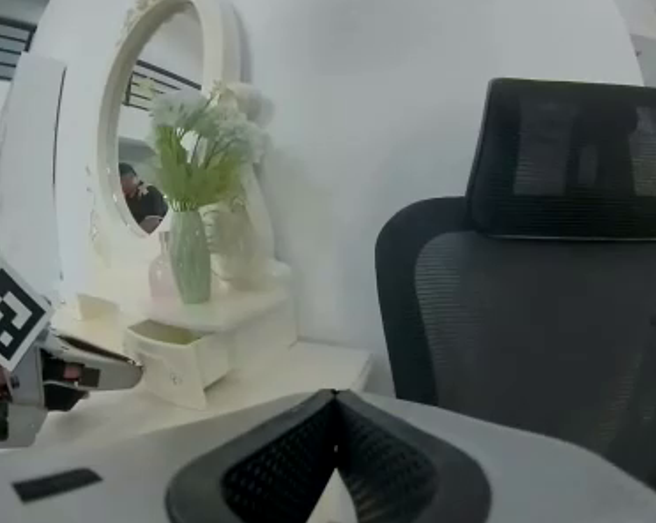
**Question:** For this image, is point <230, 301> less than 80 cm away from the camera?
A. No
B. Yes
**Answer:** B

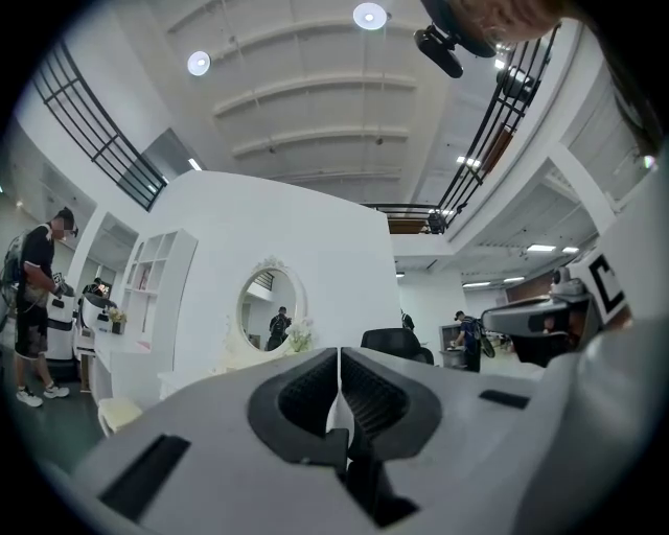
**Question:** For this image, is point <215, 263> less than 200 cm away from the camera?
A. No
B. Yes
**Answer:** B

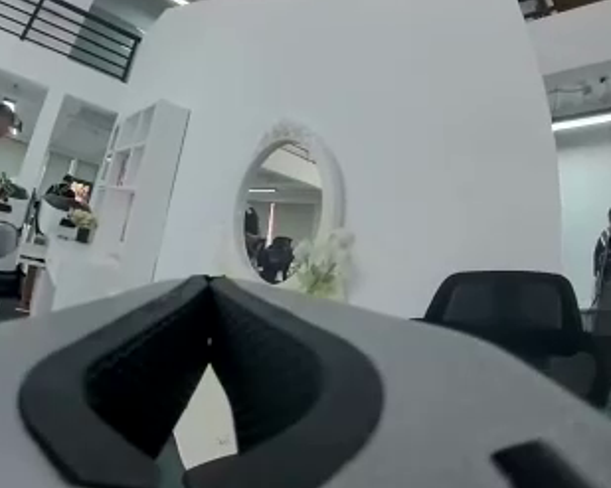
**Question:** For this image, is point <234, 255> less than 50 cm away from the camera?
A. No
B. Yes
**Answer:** A

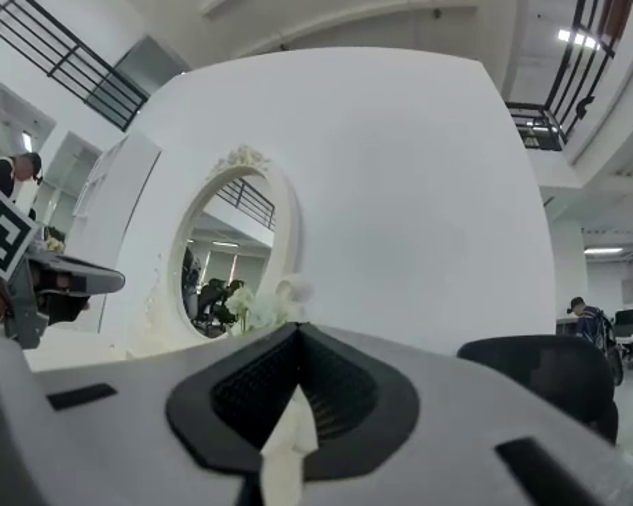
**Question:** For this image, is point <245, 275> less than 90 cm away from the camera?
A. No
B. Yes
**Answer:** B

